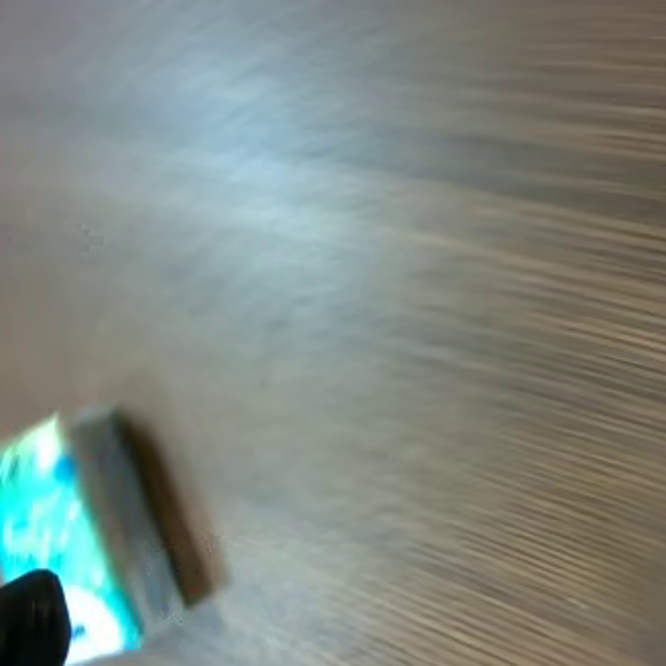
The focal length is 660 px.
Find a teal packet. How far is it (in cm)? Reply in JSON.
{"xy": [53, 484], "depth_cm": 20.2}
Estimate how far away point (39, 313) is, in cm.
23.2
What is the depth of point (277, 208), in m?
0.187
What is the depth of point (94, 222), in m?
0.217
